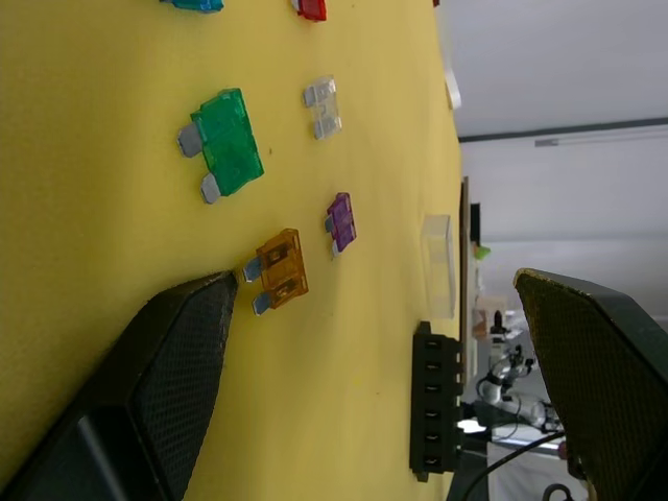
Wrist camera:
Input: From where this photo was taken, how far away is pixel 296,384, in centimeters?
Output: Around 11.5 cm
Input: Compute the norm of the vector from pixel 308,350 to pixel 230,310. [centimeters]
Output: Around 4.3 cm
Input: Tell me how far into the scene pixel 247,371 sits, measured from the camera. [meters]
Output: Around 0.095 m
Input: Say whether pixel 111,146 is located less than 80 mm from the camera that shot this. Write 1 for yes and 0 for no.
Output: 1
